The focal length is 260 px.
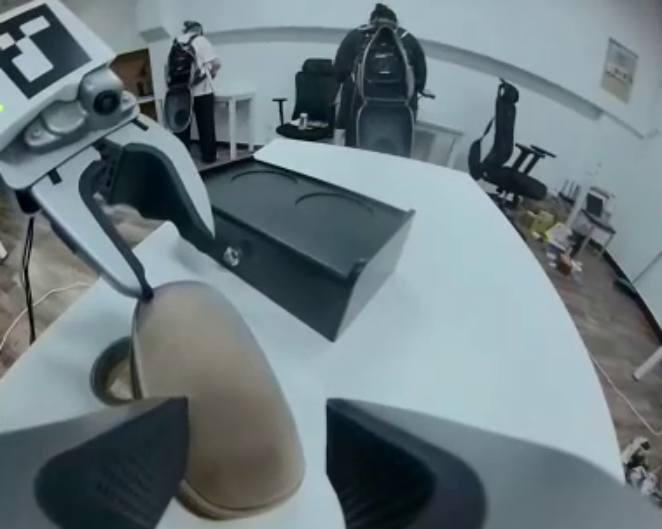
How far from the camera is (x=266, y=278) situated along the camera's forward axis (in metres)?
0.253

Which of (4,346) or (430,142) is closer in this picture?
(4,346)

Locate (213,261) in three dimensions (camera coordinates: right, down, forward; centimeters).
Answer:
(-13.7, -0.5, 29.1)

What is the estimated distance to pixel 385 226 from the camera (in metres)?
0.278

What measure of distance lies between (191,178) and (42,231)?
2314 millimetres

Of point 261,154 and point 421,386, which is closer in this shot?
point 421,386

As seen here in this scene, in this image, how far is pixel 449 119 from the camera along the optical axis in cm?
262.2

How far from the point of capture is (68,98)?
84 mm

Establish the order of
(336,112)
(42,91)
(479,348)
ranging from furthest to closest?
(336,112) → (479,348) → (42,91)

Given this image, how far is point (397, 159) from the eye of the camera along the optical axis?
2.458 feet

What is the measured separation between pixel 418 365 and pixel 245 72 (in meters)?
3.416

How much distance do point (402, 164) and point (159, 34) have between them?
11.726 feet

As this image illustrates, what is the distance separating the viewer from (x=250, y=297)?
262 mm

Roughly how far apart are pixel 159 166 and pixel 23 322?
151.8 cm

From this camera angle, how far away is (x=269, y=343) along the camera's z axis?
227 mm

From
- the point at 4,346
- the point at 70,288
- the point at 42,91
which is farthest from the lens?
the point at 70,288

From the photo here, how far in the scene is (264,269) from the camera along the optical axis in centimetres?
24.9

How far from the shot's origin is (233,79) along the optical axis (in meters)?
2.605

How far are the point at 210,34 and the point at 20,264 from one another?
3103mm

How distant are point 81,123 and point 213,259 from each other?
205 mm

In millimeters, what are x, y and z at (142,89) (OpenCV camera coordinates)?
(-2337, -2427, 2530)

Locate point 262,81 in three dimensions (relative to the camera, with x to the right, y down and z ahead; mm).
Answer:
(-656, -2122, 2621)

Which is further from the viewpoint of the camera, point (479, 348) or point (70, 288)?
point (70, 288)
